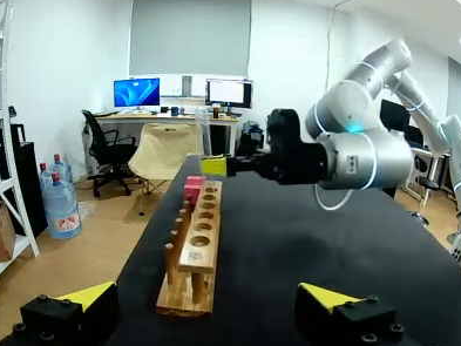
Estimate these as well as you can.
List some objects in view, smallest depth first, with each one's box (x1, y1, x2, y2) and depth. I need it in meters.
wooden test tube rack: [156, 181, 222, 317], 0.260 m
large blue water bottle: [42, 172, 81, 239], 1.525 m
beige chair: [128, 123, 202, 216], 2.068 m
black office chair: [82, 110, 137, 198], 2.154 m
wooden desk: [96, 113, 239, 156], 2.395 m
computer monitor: [205, 80, 252, 108], 2.646 m
computer monitor: [114, 79, 160, 108], 2.784 m

